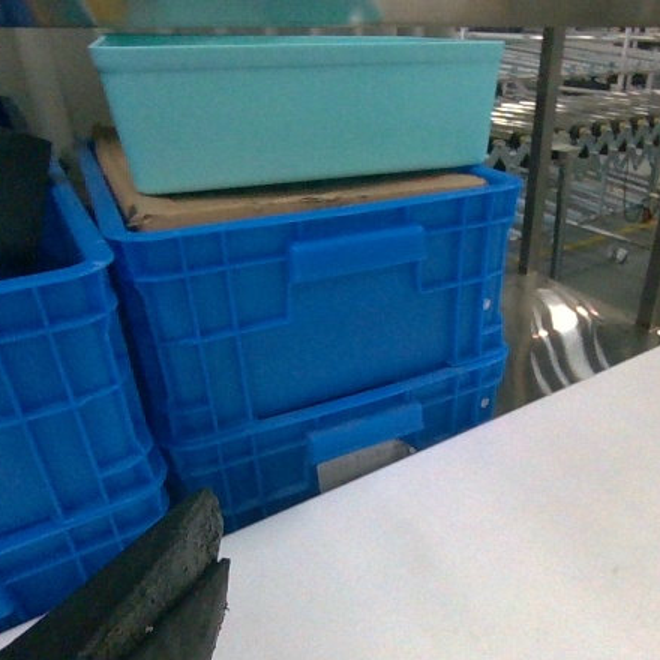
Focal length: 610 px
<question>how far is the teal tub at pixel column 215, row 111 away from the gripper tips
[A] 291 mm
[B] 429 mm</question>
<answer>B</answer>
